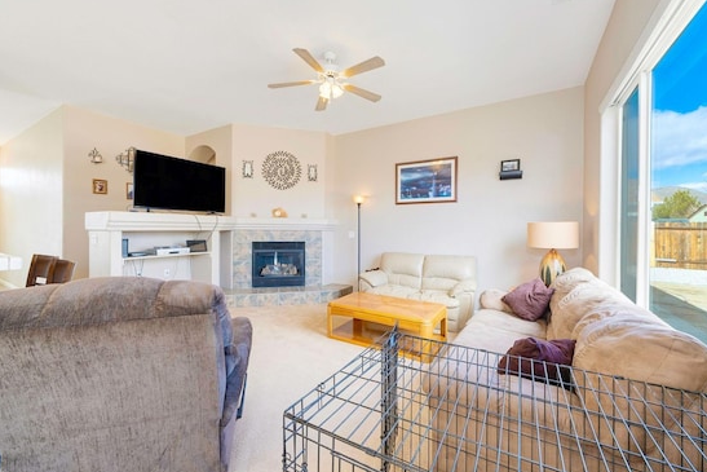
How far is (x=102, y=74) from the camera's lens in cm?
304

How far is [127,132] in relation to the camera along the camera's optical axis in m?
4.37

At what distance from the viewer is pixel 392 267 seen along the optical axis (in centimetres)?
428

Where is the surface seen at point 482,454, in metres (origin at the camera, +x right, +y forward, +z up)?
(0.49, 1.16, -0.83)

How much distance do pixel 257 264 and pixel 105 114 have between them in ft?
9.75

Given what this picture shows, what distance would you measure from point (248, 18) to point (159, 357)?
2401mm

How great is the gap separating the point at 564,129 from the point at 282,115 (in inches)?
140

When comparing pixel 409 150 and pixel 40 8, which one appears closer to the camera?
pixel 40 8

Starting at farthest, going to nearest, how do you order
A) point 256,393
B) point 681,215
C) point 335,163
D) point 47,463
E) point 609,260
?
point 335,163, point 609,260, point 256,393, point 681,215, point 47,463

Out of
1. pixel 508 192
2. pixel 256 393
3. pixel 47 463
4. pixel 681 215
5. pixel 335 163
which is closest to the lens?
pixel 47 463

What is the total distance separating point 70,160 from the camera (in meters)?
3.83

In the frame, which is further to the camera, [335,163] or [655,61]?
[335,163]

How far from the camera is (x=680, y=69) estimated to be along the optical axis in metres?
1.56

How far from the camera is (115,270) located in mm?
3197

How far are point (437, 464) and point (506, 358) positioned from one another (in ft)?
1.71

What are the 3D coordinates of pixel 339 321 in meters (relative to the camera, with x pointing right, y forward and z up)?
(-0.18, 3.68, -1.04)

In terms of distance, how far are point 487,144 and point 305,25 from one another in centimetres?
265

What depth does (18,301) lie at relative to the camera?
91cm

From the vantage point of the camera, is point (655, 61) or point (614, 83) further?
point (614, 83)

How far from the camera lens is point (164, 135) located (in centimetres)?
486

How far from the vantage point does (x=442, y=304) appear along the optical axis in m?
3.13

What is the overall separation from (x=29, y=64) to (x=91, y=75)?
1.55 feet

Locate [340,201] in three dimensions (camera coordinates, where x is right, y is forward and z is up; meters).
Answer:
(-0.23, 5.06, 0.60)
